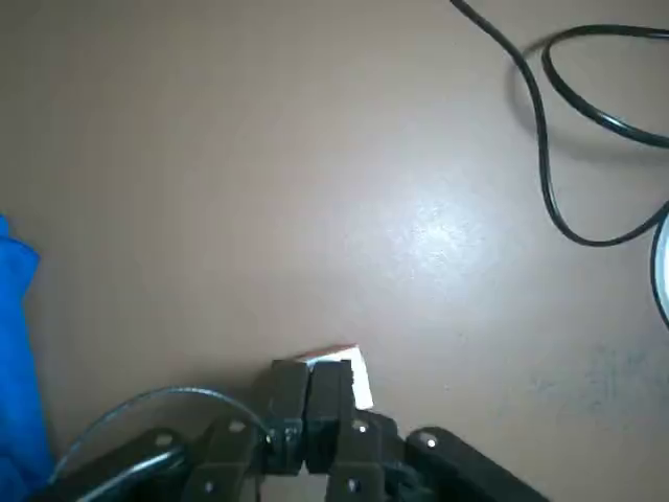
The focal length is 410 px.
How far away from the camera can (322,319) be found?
249 millimetres

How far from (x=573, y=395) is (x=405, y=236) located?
5.63 inches

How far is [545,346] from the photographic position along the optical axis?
248mm

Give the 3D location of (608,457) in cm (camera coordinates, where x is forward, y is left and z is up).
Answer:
(24.6, -16.7, -12.4)

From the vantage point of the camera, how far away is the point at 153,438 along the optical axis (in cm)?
9.5

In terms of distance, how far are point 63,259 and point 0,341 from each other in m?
0.056

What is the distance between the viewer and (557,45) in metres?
0.250

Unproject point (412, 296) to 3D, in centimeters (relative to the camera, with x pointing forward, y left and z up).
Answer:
(24.9, -4.6, -2.5)

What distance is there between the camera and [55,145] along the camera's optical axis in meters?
0.251

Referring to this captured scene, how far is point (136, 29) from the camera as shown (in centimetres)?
25.1

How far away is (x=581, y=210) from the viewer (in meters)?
0.248

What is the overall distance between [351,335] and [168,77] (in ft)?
0.644

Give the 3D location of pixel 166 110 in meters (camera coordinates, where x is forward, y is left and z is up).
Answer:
(0.250, 0.107, 0.090)

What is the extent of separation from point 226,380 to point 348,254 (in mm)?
108

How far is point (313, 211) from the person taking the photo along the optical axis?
24.9cm

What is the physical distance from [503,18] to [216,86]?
183mm

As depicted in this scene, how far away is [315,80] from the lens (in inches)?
9.83

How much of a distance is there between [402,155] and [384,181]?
0.78 inches
